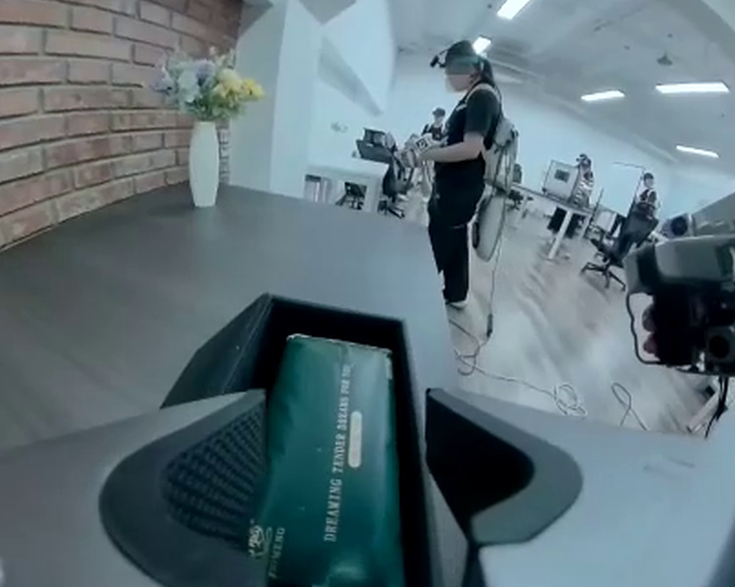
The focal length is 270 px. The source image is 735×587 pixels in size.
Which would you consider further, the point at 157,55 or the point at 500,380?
the point at 500,380

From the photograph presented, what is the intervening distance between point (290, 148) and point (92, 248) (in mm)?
933

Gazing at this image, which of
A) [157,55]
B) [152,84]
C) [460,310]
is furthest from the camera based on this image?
[460,310]

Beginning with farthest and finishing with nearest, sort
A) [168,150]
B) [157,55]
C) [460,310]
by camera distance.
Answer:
1. [460,310]
2. [168,150]
3. [157,55]

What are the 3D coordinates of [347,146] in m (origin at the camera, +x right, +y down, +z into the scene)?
(-0.199, -1.574, 2.691)

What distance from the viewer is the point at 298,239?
548mm

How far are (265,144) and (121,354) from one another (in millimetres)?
939

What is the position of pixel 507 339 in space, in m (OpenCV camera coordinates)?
(0.951, 0.325, 1.781)

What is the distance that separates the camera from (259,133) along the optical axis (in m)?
0.883

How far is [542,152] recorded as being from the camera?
4.353m

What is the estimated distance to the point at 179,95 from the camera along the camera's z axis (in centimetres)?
39.8

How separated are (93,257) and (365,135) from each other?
2.898 m

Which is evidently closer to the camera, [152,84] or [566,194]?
[152,84]

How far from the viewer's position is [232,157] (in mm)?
934

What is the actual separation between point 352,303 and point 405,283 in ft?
0.424

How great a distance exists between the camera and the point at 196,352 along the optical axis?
0.249 meters

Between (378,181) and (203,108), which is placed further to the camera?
(378,181)

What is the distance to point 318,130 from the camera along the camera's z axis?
6.012ft

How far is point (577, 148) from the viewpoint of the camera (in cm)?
418.6

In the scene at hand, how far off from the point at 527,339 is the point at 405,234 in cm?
159.6

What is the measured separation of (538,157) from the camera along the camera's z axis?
4437 mm

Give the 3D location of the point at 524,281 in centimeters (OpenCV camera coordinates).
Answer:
(164.5, -10.1, 270.7)

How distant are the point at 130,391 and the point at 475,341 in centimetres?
177.2
